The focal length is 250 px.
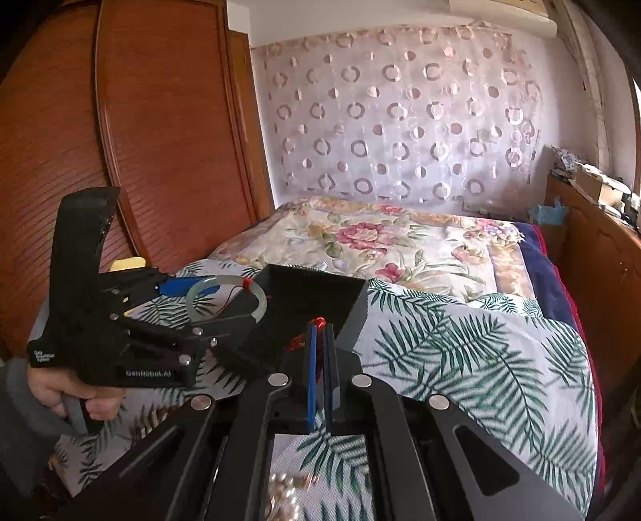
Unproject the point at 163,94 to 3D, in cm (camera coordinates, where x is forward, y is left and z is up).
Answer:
(66.3, 64.0, 72.1)

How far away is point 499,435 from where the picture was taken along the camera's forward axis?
0.434ft

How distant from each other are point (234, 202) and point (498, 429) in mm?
1345

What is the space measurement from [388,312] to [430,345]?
6.8 centimetres

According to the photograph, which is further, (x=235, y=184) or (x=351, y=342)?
(x=235, y=184)

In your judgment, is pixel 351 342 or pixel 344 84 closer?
pixel 351 342

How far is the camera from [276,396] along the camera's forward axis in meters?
0.07

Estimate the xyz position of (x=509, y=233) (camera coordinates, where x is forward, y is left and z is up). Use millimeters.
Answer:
(932, -926, 179)

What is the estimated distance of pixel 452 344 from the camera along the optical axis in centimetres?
22.8

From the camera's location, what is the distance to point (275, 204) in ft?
7.83

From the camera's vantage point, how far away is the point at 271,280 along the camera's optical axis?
0.988 ft

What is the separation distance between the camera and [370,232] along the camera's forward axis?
109.7cm

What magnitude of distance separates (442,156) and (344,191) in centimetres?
88.6

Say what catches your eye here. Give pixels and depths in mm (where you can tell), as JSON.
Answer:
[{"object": "wooden wardrobe", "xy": [140, 140], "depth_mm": 655}, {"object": "bangle", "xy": [263, 305]}, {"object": "box", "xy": [353, 313], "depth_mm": 225}, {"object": "bracelet", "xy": [319, 321]}, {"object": "palm-leaf quilt", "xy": [461, 353], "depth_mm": 216}]

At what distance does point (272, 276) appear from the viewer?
0.30 meters

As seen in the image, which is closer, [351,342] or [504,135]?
[351,342]

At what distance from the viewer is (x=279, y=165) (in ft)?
7.07

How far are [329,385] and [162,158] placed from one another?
1.06m
